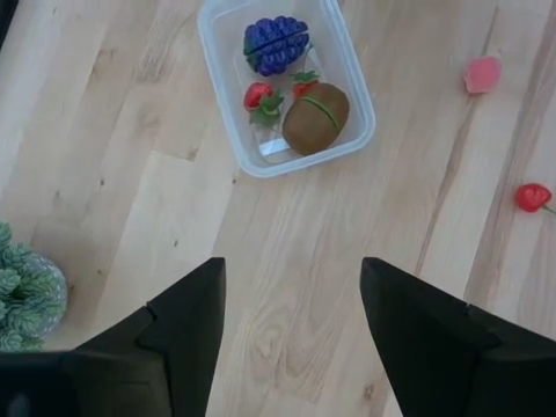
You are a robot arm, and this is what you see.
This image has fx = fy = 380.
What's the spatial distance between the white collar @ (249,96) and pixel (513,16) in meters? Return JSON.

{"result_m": null}

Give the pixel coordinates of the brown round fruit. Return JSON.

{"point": [315, 116]}

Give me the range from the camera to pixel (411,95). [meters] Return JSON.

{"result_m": 0.368}

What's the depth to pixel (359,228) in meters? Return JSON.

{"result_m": 0.359}

